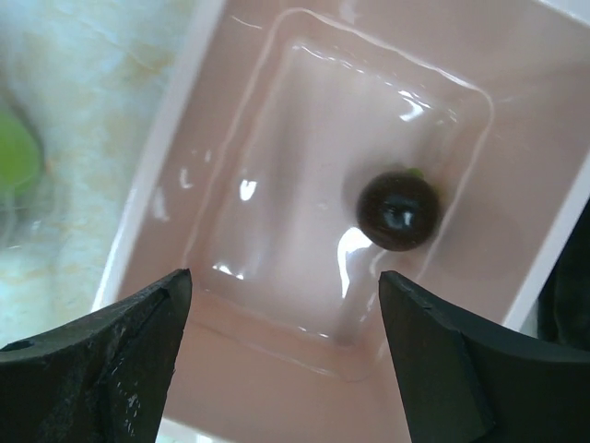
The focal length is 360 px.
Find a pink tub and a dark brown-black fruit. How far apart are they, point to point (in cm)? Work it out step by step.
Pink tub: at (277, 369), depth ≈ 28.4 cm
Dark brown-black fruit: at (398, 210), depth ≈ 26.8 cm
Offset in the image plane ≈ 15.4 cm
Depth offset = 28.4 - 26.8 = 1.6 cm
Total distance = √(offset in the image plane² + depth offset²) = √(15.4² + 1.6²) = 15.5 cm
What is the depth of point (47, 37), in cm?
30.2
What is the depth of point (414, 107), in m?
0.315
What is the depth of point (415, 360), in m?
0.106
